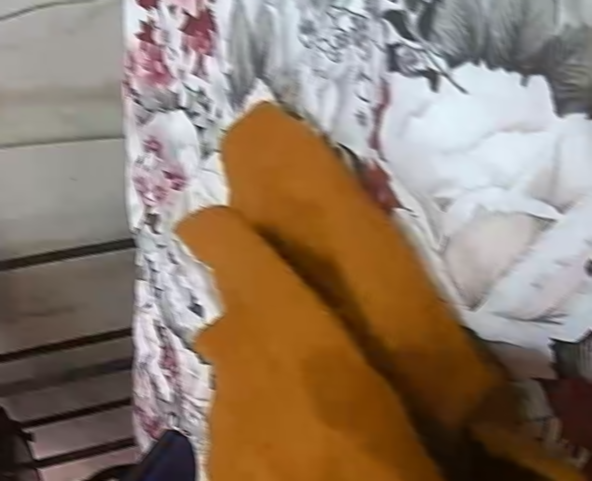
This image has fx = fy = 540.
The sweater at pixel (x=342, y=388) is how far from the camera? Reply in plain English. It's 0.131 meters away.
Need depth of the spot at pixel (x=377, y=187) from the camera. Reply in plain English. Looks like 0.144 meters.
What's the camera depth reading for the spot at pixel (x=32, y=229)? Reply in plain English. Roughly 0.842 meters.
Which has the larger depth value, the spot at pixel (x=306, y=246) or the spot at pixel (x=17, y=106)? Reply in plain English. The spot at pixel (x=17, y=106), it's more distant.
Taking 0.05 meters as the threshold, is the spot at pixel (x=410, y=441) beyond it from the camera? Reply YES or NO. YES
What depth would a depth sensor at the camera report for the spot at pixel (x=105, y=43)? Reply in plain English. Its depth is about 0.695 meters.
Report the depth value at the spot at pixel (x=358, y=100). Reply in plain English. I'd say 0.144 meters.
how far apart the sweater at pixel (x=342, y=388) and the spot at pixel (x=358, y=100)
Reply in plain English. I'd say 0.076 meters.
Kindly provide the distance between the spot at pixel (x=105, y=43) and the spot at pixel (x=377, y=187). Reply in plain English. Approximately 0.680 meters.
